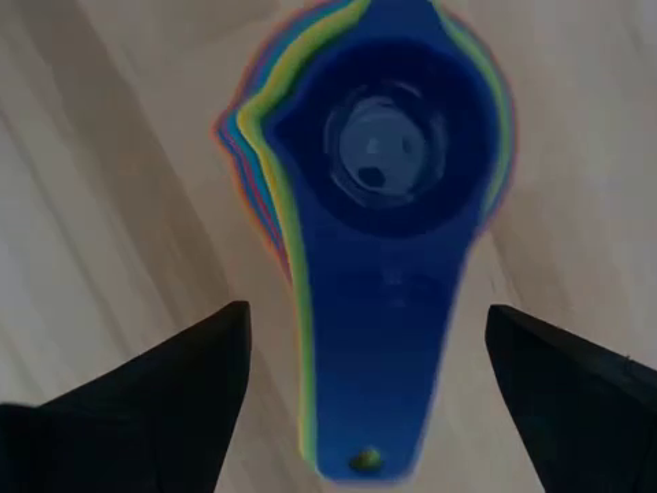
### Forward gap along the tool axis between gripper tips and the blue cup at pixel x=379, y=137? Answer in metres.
0.025

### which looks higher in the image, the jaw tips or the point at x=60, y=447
the jaw tips

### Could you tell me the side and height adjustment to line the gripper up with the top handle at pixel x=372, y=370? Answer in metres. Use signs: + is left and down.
0.001, 0.015

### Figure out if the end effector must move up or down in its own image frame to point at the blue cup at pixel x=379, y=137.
up

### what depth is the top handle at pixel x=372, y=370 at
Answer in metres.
0.118

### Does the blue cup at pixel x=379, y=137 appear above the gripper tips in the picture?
yes

